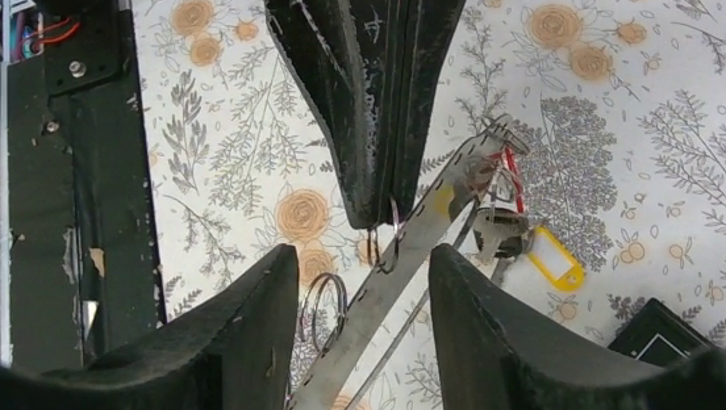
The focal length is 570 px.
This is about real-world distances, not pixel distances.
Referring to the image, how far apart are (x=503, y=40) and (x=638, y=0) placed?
0.10 m

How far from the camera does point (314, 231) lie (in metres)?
0.41

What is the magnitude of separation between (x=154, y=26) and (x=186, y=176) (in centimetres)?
15.1

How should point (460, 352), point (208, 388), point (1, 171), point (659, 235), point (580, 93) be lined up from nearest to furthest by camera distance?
1. point (208, 388)
2. point (460, 352)
3. point (659, 235)
4. point (580, 93)
5. point (1, 171)

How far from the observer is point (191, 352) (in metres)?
0.08

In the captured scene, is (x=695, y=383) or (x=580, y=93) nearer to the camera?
(x=695, y=383)

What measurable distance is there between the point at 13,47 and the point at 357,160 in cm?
50.8

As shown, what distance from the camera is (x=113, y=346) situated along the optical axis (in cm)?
41.4

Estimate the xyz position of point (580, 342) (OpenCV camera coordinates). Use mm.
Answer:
(32, 20, 85)

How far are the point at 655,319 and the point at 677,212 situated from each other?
0.263 ft

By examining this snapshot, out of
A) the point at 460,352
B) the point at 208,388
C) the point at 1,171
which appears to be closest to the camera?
the point at 208,388

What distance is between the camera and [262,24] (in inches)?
18.77

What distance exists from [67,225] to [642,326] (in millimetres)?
416

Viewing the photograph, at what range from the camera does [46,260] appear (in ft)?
1.45

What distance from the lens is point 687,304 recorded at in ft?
1.16

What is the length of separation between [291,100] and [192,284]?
0.16 m

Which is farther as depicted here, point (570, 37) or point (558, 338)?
point (570, 37)

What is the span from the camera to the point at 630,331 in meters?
0.34

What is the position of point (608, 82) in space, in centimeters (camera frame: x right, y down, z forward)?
(17.7, -8.9, 40.6)

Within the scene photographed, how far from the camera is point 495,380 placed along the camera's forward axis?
0.07m

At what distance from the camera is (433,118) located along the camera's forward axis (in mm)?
422

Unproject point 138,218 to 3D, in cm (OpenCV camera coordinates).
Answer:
(-17.4, 1.1, 44.2)

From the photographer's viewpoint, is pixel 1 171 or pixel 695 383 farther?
pixel 1 171
